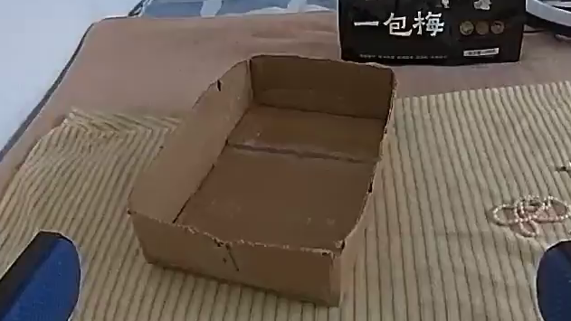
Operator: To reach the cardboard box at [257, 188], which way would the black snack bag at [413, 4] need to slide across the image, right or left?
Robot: left
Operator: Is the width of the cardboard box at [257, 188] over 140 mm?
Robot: yes
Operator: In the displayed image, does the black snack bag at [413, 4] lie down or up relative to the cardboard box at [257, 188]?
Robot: up
